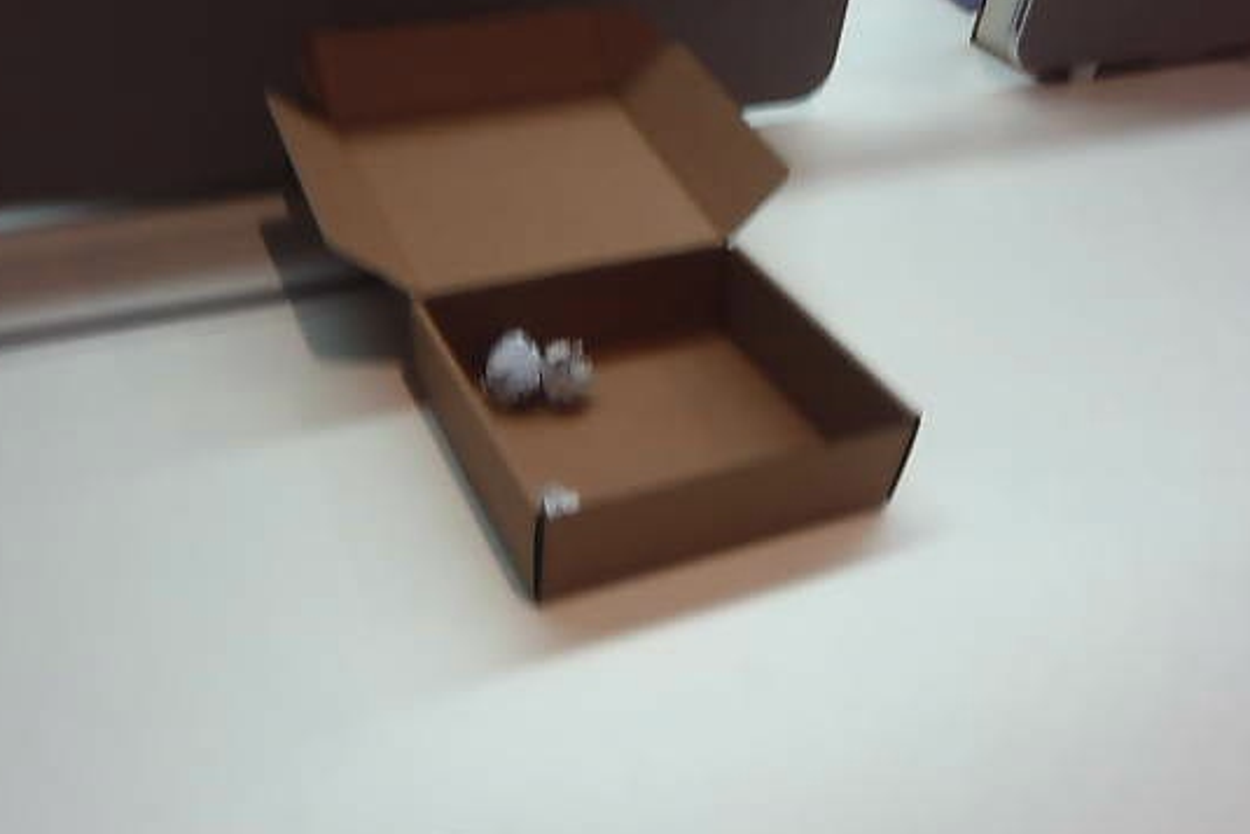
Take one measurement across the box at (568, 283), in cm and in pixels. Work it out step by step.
Actual span ≈ 25.3 cm
Edges: (414, 366), (783, 169)
Span in pixels = √((783 - 414)² + (366 - 169)²) = 418 px
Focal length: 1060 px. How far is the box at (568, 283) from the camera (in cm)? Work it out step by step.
Distance from the camera = focal length × actual span / span in pixels = 1060 × 25.3 / 418 = 64.2 cm
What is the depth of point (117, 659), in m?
0.46
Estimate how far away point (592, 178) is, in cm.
67.1
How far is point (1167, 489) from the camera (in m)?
0.59
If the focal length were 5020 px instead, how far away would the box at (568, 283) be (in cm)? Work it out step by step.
Distance from the camera = focal length × actual span / span in pixels = 5020 × 25.3 / 418 = 303.8 cm
